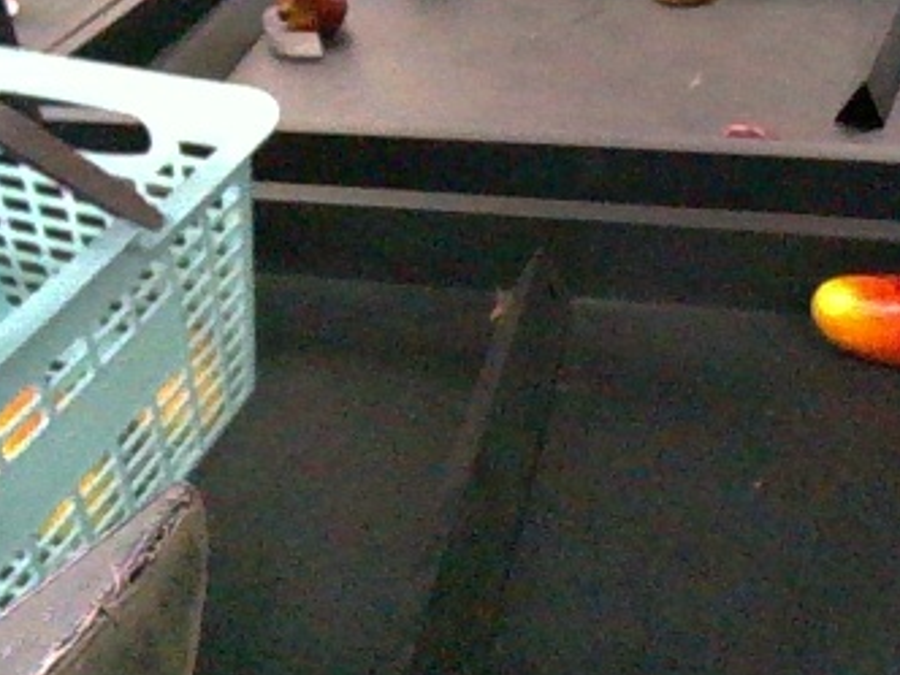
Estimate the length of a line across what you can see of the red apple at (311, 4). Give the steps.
True size ≈ 7.9 cm
Opposite edges: (277, 4), (345, 4)
Size in the image = 345 - 277 = 68 px
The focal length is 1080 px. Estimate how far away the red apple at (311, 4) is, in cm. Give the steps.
Distance = focal length × true size / size in the image = 1080 × 7.9 / 68 = 125.5 cm
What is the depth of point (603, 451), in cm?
69.6
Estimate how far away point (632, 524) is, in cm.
64.7
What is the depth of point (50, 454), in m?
0.43
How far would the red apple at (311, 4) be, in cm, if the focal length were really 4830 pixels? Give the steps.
Distance = focal length × true size / size in the image = 4830 × 7.9 / 68 = 561.1 cm
